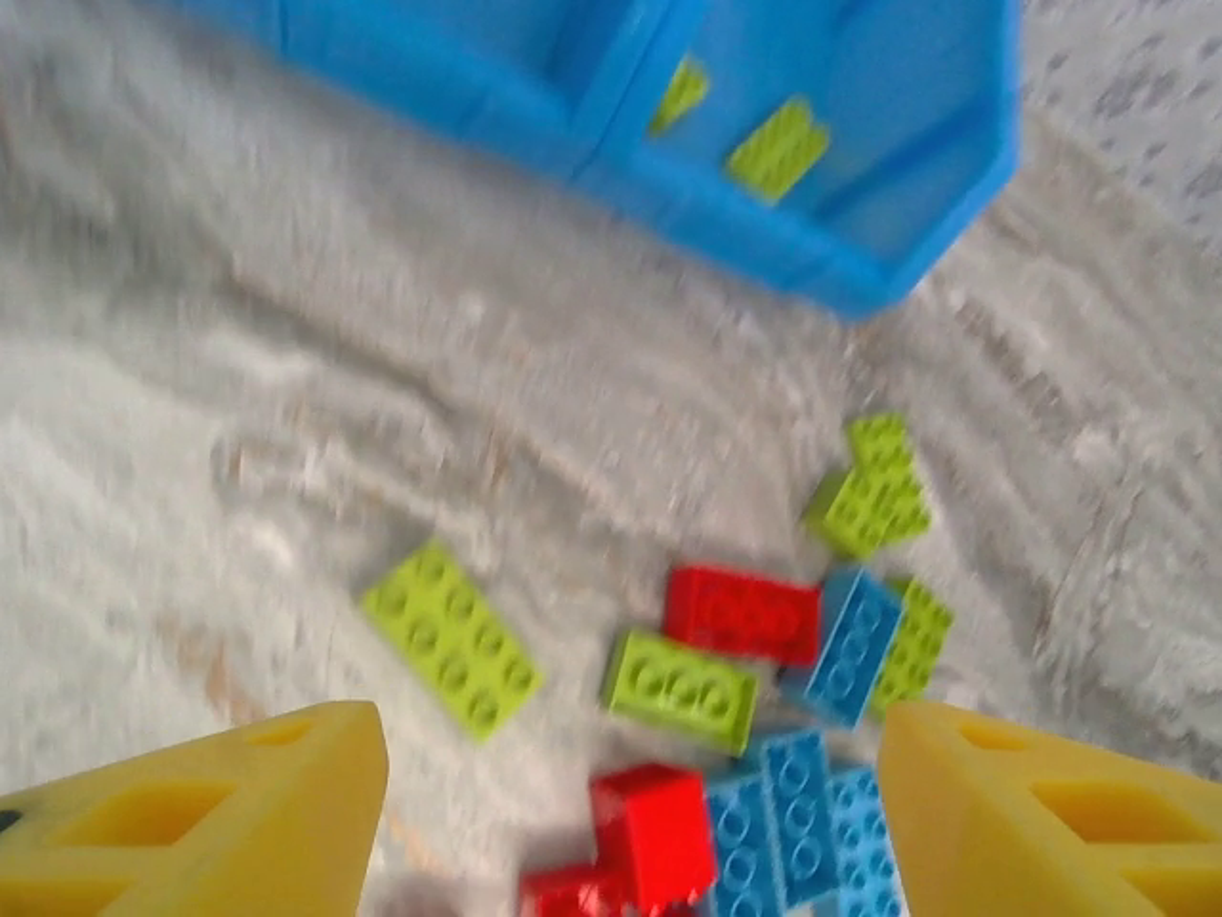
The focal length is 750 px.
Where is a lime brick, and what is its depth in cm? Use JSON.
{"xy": [787, 144], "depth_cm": 37.9}
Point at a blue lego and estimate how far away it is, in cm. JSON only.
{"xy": [863, 612], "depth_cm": 33.7}
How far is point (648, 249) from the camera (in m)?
0.343
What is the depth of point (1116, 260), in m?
0.531
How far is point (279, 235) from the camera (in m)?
0.268
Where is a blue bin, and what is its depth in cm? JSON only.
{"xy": [888, 90], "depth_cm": 36.6}
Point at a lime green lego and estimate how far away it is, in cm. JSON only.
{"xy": [426, 606], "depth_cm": 25.0}
